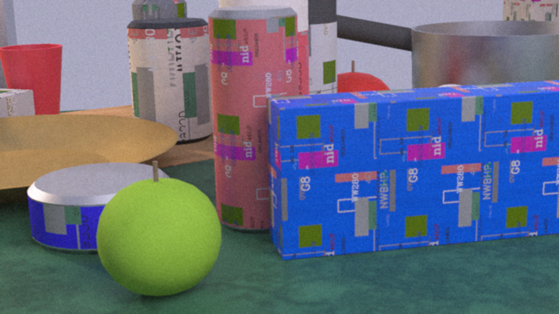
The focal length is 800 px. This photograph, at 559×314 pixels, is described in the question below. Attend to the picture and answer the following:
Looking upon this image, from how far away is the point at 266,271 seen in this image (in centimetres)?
42.5

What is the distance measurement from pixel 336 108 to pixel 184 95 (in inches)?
12.23

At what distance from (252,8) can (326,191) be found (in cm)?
11.9

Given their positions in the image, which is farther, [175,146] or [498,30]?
[498,30]

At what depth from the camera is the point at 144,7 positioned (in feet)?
2.823

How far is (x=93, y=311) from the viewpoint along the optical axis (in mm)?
382

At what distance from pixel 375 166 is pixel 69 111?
555 millimetres

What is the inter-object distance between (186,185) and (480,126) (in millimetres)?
168

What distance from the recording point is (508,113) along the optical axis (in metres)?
0.446

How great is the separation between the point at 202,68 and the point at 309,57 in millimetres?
163

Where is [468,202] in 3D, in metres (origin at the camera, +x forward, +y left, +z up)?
(0.454, -0.108, -0.026)

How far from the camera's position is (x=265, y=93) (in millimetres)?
461

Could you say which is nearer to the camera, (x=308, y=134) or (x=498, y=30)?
(x=308, y=134)

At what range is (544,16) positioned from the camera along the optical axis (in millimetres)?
2076

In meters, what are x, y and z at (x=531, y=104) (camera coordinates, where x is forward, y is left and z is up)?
(0.448, -0.141, 0.029)

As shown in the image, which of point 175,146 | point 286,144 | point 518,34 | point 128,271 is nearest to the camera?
point 128,271

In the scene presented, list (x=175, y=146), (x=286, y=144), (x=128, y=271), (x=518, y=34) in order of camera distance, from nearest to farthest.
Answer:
(x=128, y=271) → (x=286, y=144) → (x=175, y=146) → (x=518, y=34)

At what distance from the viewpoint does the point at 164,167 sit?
64.7 centimetres

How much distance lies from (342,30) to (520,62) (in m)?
0.178

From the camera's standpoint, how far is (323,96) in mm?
452

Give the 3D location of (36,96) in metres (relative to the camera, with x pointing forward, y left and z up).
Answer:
(0.832, 0.253, 0.063)

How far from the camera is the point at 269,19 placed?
0.452 m

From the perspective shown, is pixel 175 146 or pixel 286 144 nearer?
pixel 286 144
